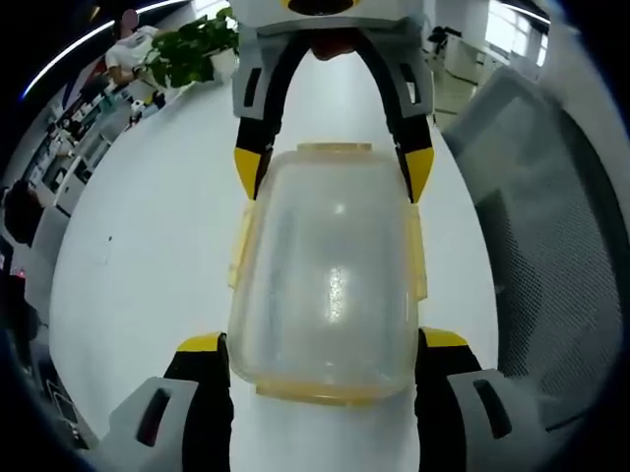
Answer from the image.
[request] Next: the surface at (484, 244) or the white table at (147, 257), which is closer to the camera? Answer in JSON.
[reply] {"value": "surface at (484, 244)"}
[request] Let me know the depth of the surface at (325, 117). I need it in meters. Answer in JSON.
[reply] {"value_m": 0.304}
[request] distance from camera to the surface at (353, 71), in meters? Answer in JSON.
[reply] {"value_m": 0.408}
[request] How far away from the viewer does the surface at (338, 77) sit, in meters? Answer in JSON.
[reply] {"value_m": 0.390}
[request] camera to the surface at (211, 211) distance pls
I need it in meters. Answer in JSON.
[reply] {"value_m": 0.239}
